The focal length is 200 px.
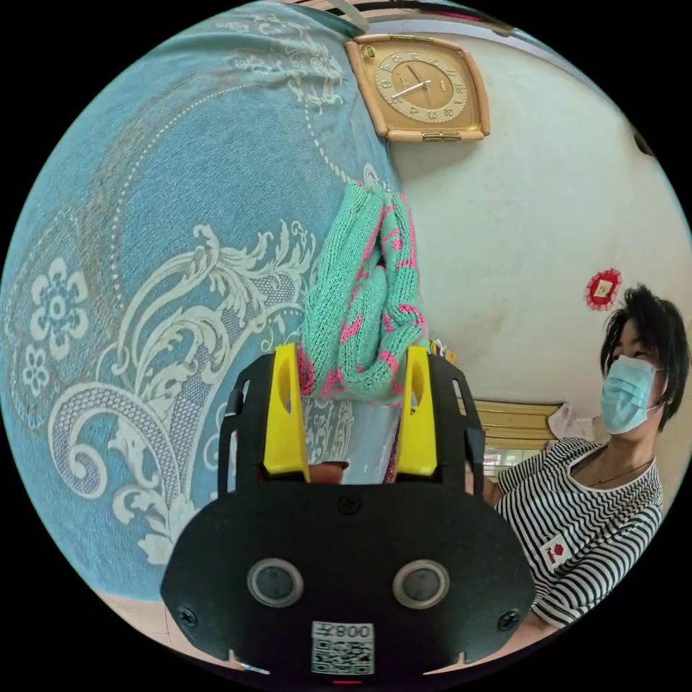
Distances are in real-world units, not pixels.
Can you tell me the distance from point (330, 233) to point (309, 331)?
165 mm

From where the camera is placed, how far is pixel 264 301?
0.206 meters

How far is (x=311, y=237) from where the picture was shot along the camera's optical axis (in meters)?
0.266

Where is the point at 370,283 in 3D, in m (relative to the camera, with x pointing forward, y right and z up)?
(0.275, 0.032, 0.097)

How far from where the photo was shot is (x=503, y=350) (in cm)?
150.7

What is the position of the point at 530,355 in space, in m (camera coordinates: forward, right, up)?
(1.425, 1.695, -0.025)

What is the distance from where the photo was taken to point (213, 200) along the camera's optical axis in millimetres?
124

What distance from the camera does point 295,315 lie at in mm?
259

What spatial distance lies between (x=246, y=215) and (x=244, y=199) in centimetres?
1.8

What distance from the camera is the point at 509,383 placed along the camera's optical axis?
75.52 inches

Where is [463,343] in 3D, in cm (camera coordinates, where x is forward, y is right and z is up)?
(160.5, 100.5, 7.8)

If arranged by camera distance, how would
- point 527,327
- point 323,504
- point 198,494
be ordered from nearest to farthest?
point 323,504, point 198,494, point 527,327

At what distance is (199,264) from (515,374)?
99.92 inches

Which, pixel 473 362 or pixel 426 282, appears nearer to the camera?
pixel 426 282

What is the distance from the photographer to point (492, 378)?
1.937 metres

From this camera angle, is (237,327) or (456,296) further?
(456,296)

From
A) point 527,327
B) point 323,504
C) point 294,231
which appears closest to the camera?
point 323,504

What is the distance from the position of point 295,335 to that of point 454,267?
3.835 ft

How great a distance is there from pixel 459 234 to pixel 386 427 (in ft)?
3.515

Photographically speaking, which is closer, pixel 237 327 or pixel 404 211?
pixel 237 327

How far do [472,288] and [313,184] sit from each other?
1243mm

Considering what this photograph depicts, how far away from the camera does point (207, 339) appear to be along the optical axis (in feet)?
0.485

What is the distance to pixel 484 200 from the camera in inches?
26.41
